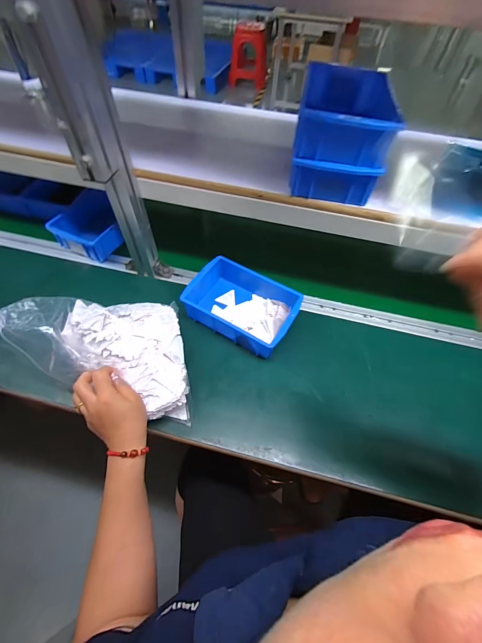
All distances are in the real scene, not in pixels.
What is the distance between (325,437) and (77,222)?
0.70 m

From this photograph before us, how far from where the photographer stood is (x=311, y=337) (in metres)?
0.60

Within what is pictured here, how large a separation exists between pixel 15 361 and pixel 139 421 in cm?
24.5

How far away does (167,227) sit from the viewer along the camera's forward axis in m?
0.85

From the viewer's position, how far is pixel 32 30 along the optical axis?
301 millimetres

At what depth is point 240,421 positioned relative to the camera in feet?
1.68

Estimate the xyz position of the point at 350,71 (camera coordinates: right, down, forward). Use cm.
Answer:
(18.0, -40.8, 47.3)

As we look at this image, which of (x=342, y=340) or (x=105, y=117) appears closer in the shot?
(x=105, y=117)

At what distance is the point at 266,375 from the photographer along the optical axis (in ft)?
1.82

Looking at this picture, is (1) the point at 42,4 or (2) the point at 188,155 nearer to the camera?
(1) the point at 42,4

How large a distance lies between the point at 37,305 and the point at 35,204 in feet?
1.25

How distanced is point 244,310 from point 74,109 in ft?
1.33

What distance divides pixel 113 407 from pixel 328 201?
442 mm

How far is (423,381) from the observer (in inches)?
21.04

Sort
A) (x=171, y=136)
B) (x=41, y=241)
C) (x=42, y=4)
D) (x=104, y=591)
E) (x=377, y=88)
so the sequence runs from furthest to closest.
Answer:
1. (x=41, y=241)
2. (x=171, y=136)
3. (x=377, y=88)
4. (x=104, y=591)
5. (x=42, y=4)

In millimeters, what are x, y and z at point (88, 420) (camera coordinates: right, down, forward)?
(-215, 139, 442)

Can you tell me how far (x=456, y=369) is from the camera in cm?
52.2

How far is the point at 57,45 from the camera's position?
31.2 cm

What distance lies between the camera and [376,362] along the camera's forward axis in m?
0.57

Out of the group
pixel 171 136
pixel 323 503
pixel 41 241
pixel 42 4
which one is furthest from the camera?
pixel 323 503

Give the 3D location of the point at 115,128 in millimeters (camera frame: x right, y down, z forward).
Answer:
(-183, -283, 432)

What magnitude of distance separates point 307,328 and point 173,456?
18.71 inches
